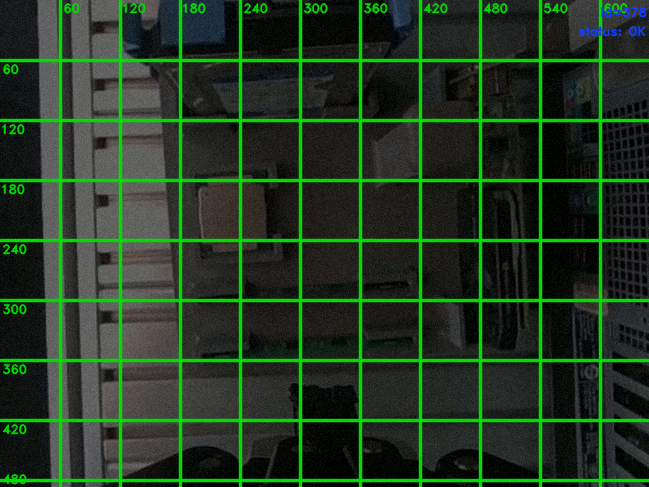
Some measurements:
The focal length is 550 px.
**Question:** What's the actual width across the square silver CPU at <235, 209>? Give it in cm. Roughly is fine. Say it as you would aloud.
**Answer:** Four centimetres.

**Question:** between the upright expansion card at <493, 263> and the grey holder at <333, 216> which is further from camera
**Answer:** The grey holder.

